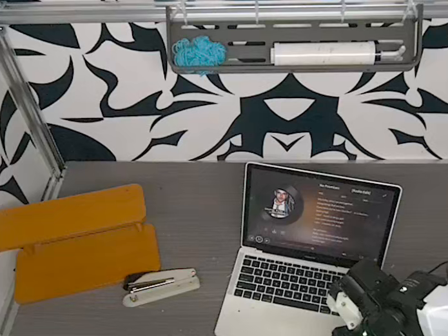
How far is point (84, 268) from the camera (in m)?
1.015
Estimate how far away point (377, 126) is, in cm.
118.6
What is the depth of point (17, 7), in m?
0.924
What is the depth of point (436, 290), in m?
0.619
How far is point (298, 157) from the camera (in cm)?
123.9
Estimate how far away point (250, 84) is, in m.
1.097
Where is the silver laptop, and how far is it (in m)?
(301, 231), 0.999 m
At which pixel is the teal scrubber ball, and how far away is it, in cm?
(200, 53), 92.0 cm
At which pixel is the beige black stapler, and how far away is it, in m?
(142, 287), 0.977 m
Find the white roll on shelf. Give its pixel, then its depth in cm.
(283, 53), 91.4 cm
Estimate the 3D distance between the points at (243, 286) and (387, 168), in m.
0.504
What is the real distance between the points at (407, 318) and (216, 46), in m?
0.603
